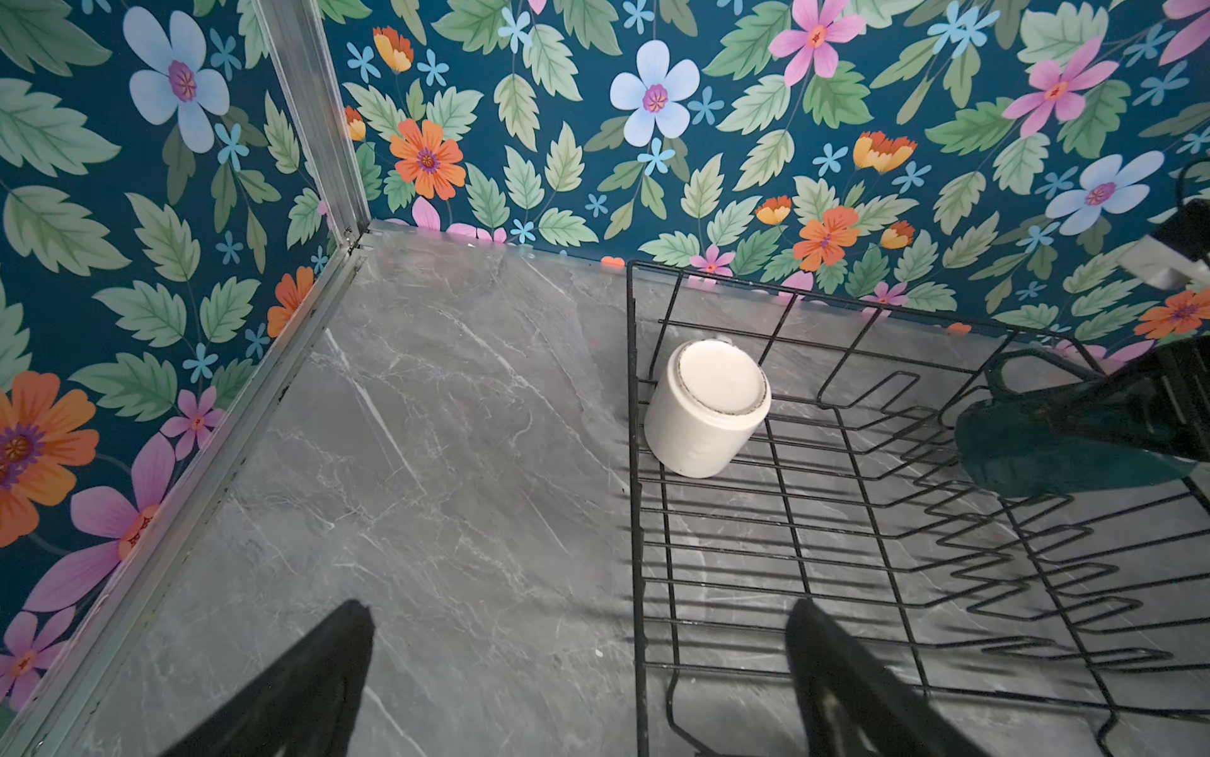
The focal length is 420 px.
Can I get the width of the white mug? 108 millimetres
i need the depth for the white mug 308 millimetres
